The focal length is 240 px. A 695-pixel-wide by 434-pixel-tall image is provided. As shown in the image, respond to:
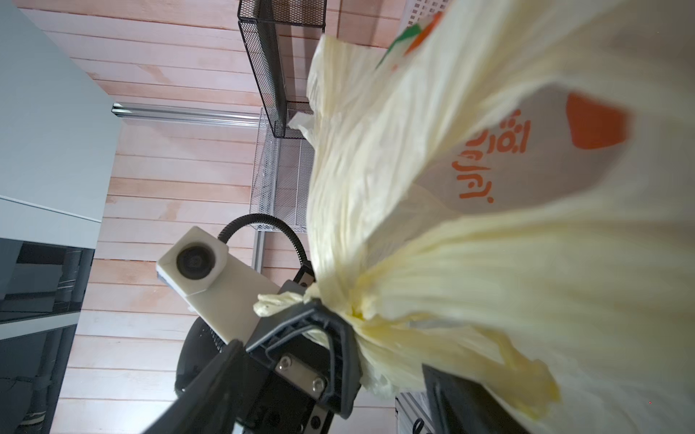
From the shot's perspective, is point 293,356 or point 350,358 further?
point 293,356

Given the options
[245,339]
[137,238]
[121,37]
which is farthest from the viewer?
[137,238]

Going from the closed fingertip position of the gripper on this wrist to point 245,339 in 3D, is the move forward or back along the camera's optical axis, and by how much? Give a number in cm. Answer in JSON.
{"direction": "forward", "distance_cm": 6.3}

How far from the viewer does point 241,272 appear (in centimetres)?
17.0

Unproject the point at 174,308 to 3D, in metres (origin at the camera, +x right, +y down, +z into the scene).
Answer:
(-0.460, 0.266, 0.719)

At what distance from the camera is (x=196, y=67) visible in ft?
2.132

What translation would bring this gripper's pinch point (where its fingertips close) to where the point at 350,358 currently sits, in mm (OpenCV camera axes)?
(9, 6, 6)

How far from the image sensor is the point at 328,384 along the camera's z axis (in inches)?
4.87

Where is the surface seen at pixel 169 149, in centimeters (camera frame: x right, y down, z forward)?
(-53.3, -19.8, 80.5)

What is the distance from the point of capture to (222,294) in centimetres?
16.0

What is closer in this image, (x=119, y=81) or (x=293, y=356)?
(x=293, y=356)

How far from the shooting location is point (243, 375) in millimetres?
73

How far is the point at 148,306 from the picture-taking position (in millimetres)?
715

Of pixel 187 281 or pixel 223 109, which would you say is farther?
pixel 223 109

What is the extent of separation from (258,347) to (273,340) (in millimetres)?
16

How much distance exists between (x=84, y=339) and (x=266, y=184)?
66.3cm

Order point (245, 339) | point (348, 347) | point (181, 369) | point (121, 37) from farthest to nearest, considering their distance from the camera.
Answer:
point (121, 37), point (181, 369), point (245, 339), point (348, 347)

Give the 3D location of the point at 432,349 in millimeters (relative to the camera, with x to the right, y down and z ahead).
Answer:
(31, 40, 75)

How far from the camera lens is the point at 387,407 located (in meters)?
0.685

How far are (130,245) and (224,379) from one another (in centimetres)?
89.2

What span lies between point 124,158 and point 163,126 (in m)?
0.154

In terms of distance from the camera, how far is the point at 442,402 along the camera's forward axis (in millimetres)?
63

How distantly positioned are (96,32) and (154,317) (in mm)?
701

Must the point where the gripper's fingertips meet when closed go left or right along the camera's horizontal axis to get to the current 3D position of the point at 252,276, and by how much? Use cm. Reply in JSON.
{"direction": "left", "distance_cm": 5.5}

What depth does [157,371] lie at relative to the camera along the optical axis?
68.4cm

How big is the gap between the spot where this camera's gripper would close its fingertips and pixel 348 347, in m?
0.008
